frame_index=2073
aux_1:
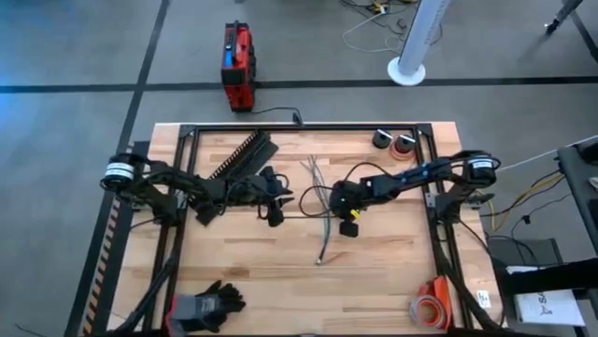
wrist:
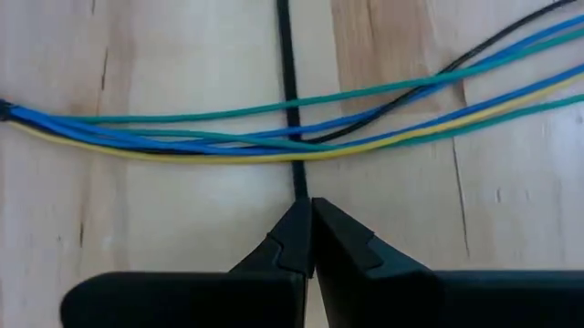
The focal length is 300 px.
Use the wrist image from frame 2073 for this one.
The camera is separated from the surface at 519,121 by 4 inches.
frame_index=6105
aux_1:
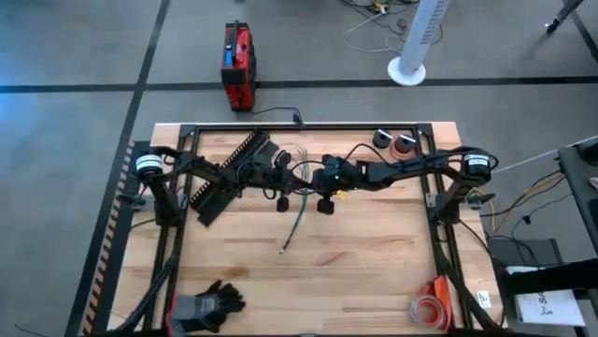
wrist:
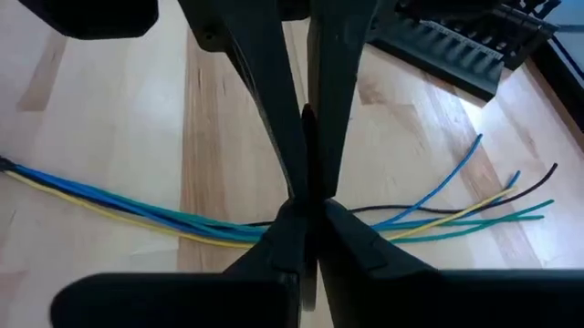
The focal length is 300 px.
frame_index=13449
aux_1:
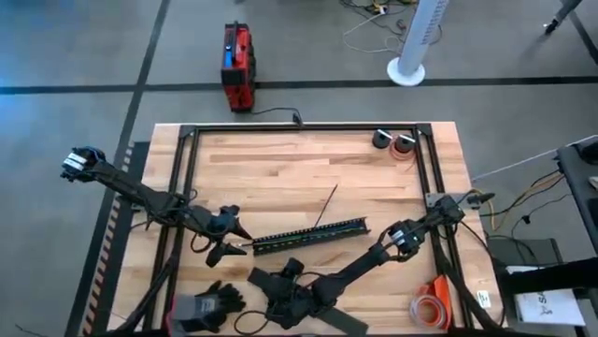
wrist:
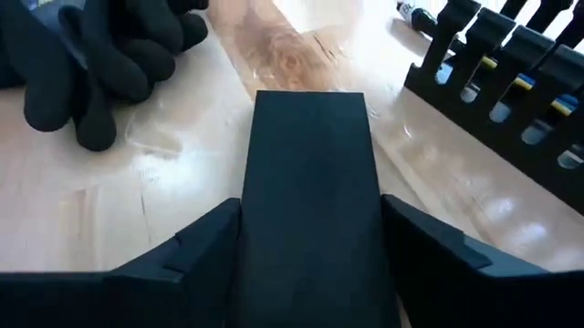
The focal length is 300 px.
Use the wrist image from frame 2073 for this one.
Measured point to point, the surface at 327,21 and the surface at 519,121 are 3 inches apart.
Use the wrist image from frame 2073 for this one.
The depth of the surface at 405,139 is 4 inches.
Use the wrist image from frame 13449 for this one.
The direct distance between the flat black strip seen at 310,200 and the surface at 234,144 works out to 2 inches.
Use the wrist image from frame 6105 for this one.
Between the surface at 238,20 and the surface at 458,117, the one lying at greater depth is the surface at 458,117.
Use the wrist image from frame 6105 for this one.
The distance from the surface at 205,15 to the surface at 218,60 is 5 inches.
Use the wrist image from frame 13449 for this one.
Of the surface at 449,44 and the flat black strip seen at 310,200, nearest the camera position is the flat black strip seen at 310,200.
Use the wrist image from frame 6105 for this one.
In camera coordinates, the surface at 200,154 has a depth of 8 inches.
